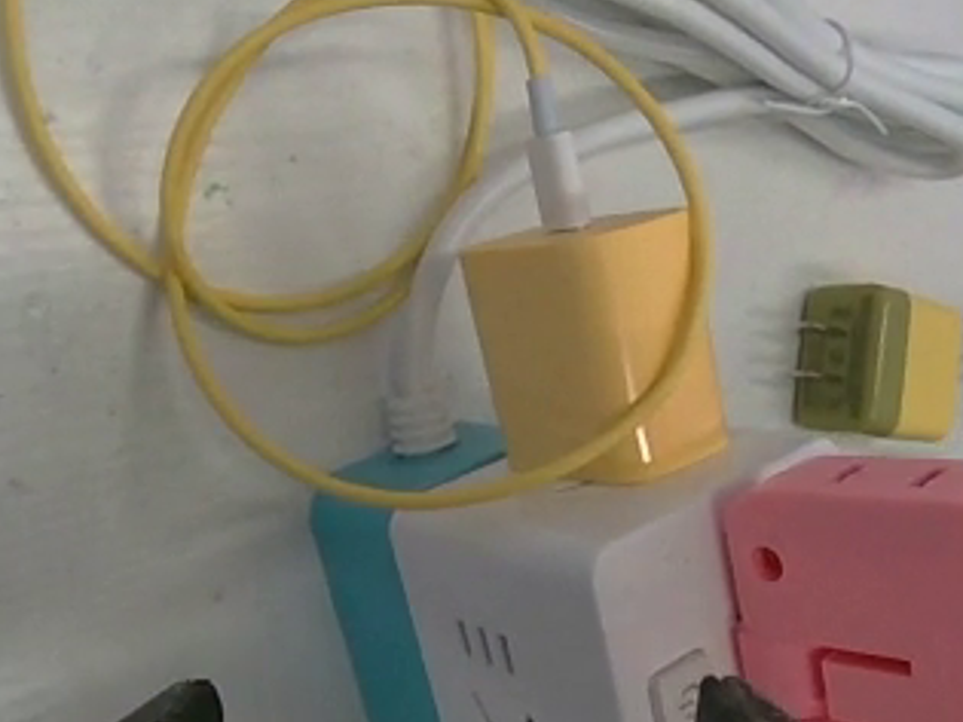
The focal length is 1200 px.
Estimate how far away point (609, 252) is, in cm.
18.4
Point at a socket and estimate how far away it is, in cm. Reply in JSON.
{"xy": [524, 650], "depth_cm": 19.1}
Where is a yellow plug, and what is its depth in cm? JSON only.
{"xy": [591, 347], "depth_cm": 18.9}
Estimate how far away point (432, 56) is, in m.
0.248
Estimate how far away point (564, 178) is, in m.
0.197
